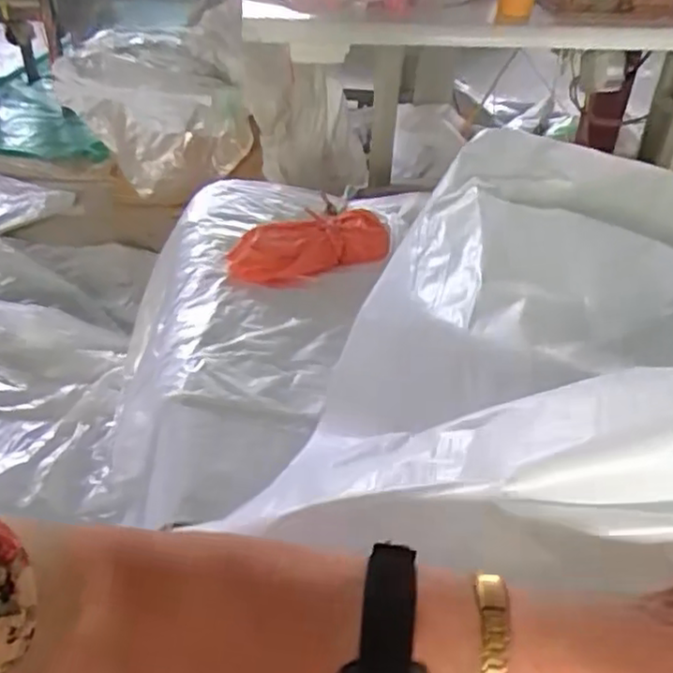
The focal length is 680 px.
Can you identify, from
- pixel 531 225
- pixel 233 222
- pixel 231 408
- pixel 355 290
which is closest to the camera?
pixel 531 225

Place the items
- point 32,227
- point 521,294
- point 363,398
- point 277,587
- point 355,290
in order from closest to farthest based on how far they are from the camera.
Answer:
1. point 277,587
2. point 521,294
3. point 363,398
4. point 355,290
5. point 32,227

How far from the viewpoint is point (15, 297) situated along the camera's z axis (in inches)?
60.97

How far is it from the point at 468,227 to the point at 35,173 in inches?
77.99

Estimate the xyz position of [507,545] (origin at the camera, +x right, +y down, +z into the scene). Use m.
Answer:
(0.088, 0.107, 0.347)

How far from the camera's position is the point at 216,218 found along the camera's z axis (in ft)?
3.745

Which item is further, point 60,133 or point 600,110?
point 60,133

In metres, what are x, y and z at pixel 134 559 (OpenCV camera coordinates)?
(-0.082, 0.091, 0.276)

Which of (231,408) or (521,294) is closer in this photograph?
(521,294)

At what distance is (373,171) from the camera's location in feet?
7.124

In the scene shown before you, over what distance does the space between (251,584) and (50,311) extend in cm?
138.1

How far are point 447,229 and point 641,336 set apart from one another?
0.219 meters

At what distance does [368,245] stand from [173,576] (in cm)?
78.8

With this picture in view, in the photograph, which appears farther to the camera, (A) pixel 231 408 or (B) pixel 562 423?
(A) pixel 231 408

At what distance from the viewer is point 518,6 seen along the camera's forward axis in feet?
3.906

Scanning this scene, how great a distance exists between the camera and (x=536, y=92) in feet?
8.562

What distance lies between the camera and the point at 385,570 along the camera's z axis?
11.98 inches

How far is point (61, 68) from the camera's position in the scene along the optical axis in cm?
194.7

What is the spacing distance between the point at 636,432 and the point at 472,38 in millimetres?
1021

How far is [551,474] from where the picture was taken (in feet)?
1.079

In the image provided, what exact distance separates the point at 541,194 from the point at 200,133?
135.8 cm

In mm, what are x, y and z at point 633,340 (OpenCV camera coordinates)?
(197, 3, 451)

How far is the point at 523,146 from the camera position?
656 millimetres
